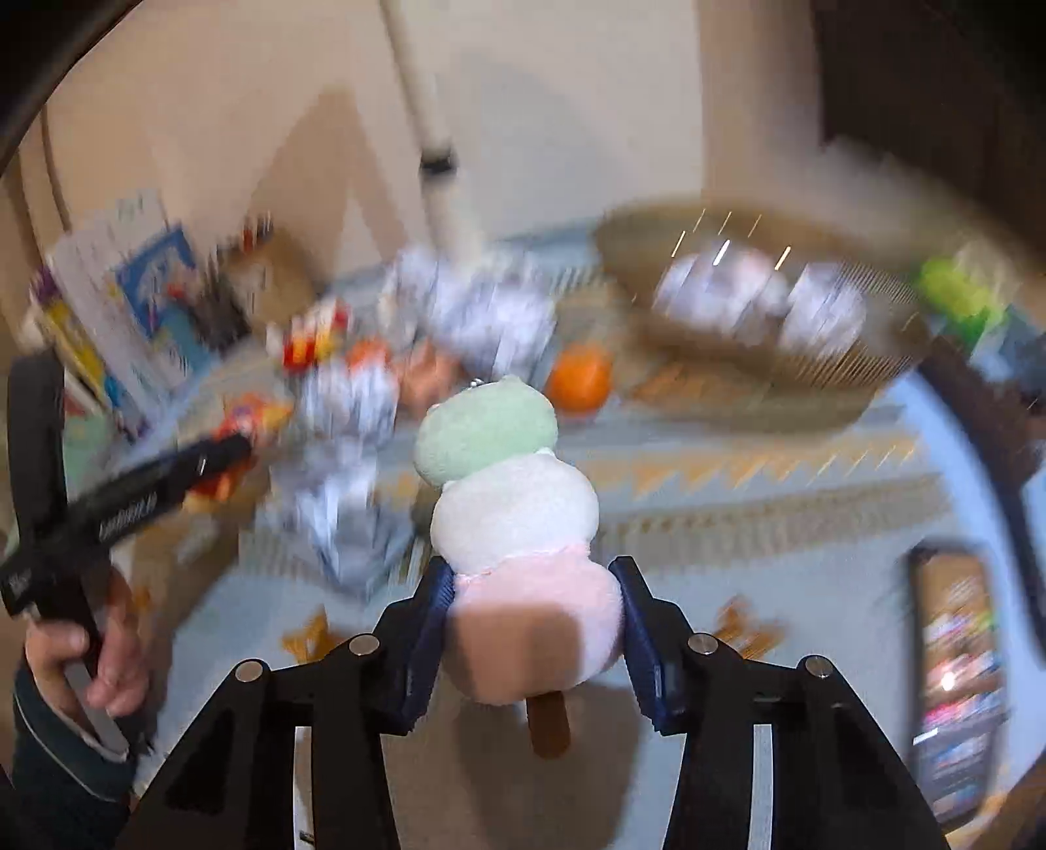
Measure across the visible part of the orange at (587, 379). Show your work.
Real span ≈ 3.8 cm
Edge pixels: (548, 379), (610, 379)
Apparent span = 610 - 548 = 62 px
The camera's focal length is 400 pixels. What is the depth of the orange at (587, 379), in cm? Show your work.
Distance from the camera = focal length · real span / apparent span = 400 · 3.8 / 62 = 24.5 cm
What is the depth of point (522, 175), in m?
0.36
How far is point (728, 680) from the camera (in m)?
0.06
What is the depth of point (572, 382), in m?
0.23
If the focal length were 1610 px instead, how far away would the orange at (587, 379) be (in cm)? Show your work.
Distance from the camera = focal length · real span / apparent span = 1610 · 3.8 / 62 = 98.7 cm
